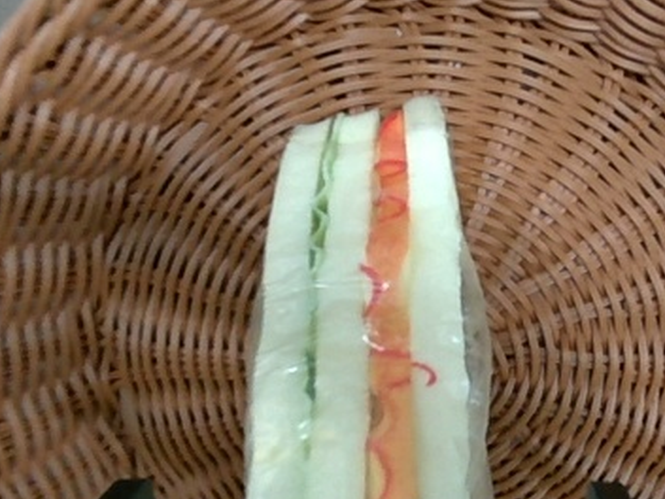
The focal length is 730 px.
viewer distance to point (x=263, y=178) (centimetres): 24
viewer distance to point (x=403, y=61) (centimetres): 23
viewer distance to point (x=550, y=354) (centimetres): 24
viewer distance to point (x=605, y=193) (centimetres): 23
viewer distance to point (x=418, y=401) (centimetres): 15
viewer distance to point (x=131, y=430) (centimetres): 26
distance point (x=263, y=178) to point (x=550, y=354) (centimetres): 11
viewer distance to point (x=397, y=131) (centimetres): 20
